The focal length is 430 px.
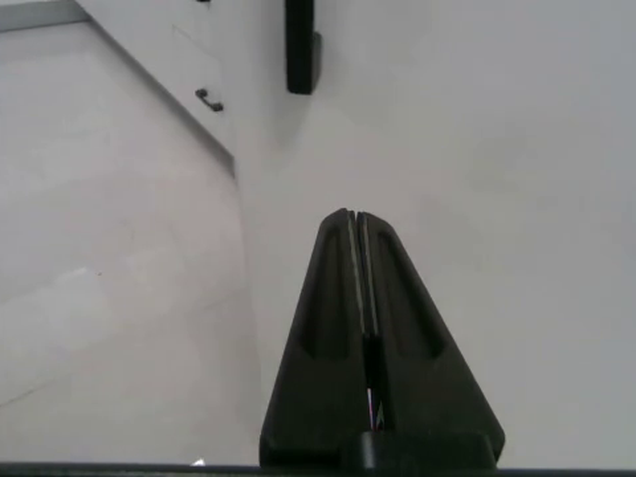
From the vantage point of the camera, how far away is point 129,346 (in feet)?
2.500

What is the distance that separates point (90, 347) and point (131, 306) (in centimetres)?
10.3

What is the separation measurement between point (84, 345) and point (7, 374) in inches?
4.57

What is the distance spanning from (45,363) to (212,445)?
0.328m

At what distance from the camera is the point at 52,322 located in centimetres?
78.8

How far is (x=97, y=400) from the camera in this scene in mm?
682

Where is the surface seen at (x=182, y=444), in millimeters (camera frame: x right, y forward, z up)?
(-201, 637, -305)

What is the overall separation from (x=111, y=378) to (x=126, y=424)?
3.61 inches

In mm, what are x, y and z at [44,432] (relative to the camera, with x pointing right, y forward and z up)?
(-405, 637, -288)

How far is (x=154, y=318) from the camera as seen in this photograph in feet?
2.658

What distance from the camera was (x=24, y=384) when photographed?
0.691 metres

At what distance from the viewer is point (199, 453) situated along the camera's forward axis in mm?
627

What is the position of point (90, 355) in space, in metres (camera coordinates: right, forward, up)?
(-0.392, 0.745, -0.203)

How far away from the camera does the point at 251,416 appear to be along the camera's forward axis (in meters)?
0.695

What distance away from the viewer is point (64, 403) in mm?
677

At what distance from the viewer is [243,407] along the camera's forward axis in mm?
699

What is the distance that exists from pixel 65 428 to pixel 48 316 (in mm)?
237
